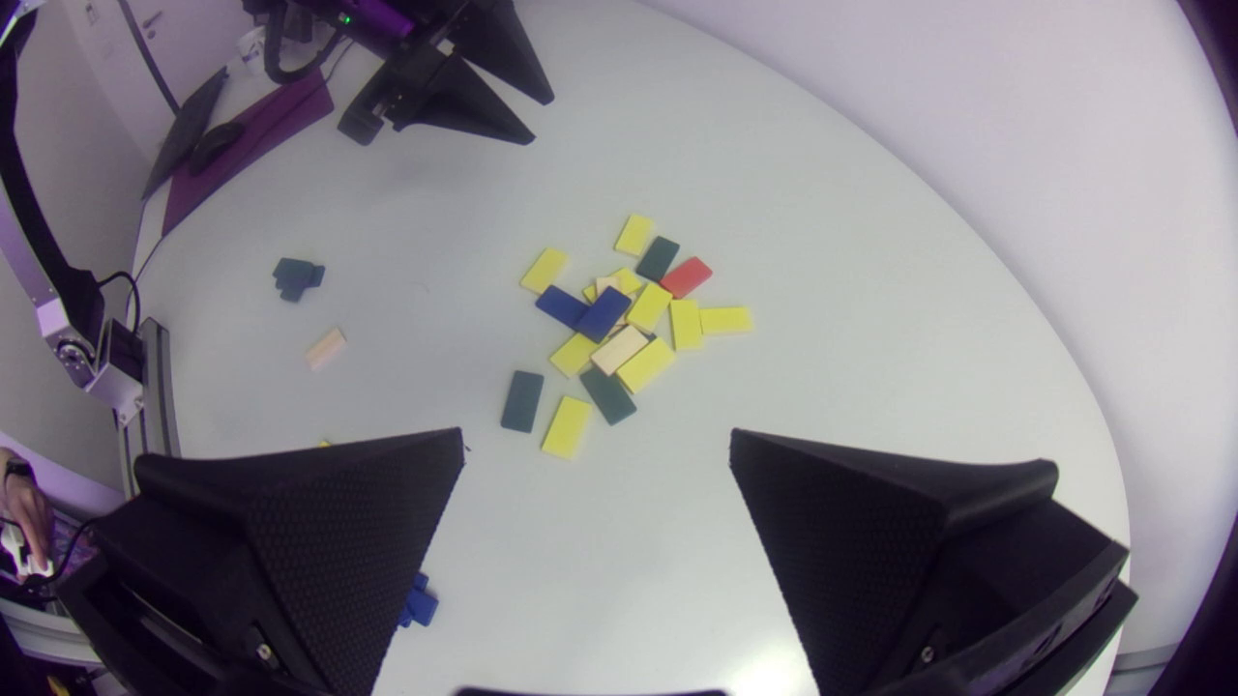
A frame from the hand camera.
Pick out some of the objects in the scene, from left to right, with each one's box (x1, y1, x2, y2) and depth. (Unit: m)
1. purple mat: [162, 72, 334, 236], 0.506 m
2. beige wooden block: [306, 327, 346, 372], 0.319 m
3. dark green block: [501, 370, 545, 433], 0.297 m
4. yellow block: [519, 247, 569, 295], 0.353 m
5. blue block: [535, 285, 588, 329], 0.337 m
6. yellow block: [542, 396, 592, 460], 0.292 m
7. yellow block: [549, 334, 600, 378], 0.316 m
8. blue block: [575, 287, 632, 343], 0.320 m
9. dark green block: [580, 367, 636, 425], 0.302 m
10. yellow block: [591, 326, 648, 376], 0.314 m
11. yellow block: [614, 215, 653, 256], 0.368 m
12. yellow block: [616, 337, 675, 393], 0.313 m
13. yellow block: [627, 282, 672, 333], 0.326 m
14. dark green block: [634, 236, 680, 282], 0.355 m
15. red block: [660, 256, 713, 299], 0.348 m
16. yellow block: [669, 300, 703, 351], 0.332 m
17. yellow block: [699, 306, 752, 335], 0.330 m

